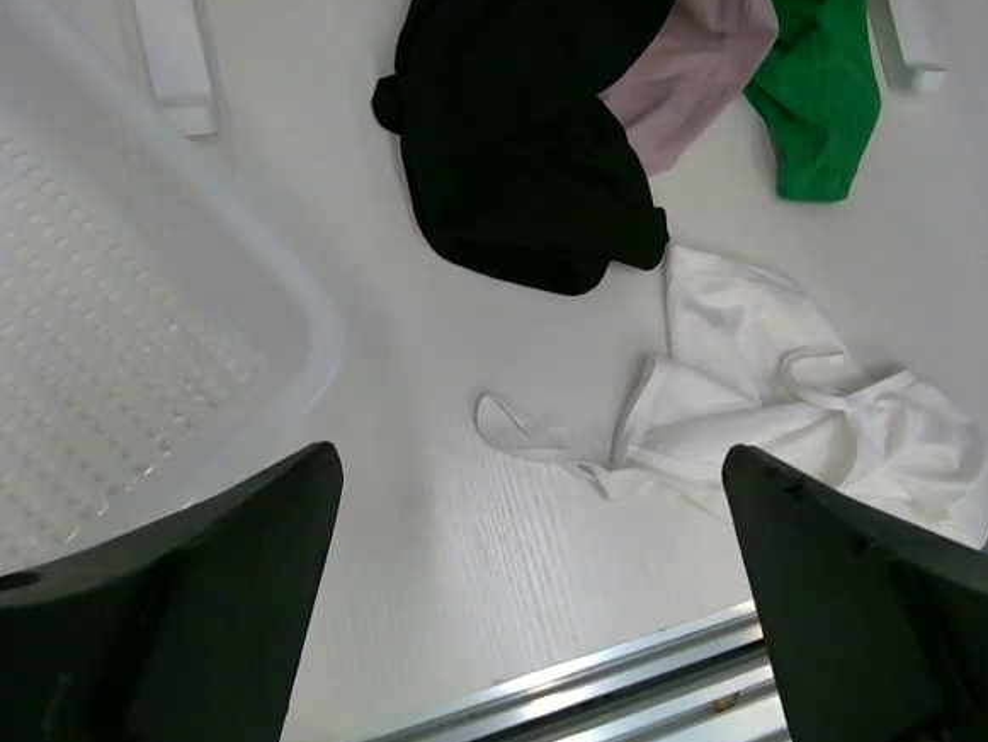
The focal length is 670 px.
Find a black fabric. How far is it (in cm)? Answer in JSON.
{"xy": [528, 177], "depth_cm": 37.6}
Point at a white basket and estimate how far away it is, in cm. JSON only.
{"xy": [172, 339], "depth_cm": 34.8}
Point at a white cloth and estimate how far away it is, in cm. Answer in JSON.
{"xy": [757, 371], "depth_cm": 43.5}
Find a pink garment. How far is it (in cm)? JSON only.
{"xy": [716, 39], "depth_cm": 44.9}
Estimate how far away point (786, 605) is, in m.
0.118
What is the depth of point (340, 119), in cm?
39.4
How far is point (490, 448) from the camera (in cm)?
38.5
